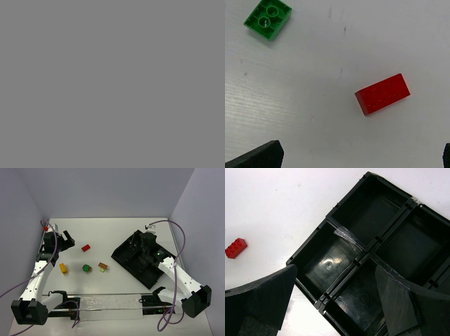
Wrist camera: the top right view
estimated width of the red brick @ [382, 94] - 3.2 cm.
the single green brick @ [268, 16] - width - 3.5 cm.
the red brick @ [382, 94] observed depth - 35.5 cm.
